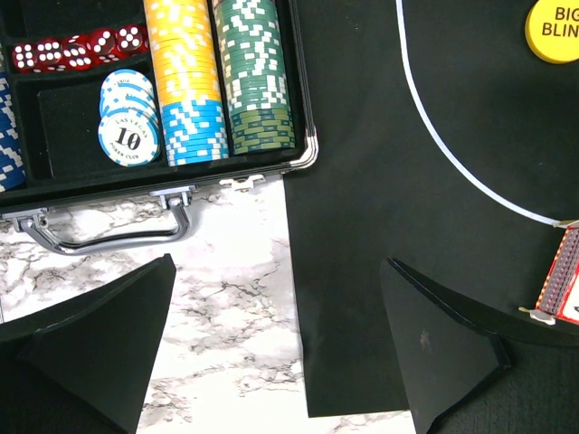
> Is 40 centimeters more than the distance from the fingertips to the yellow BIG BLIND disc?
Yes.
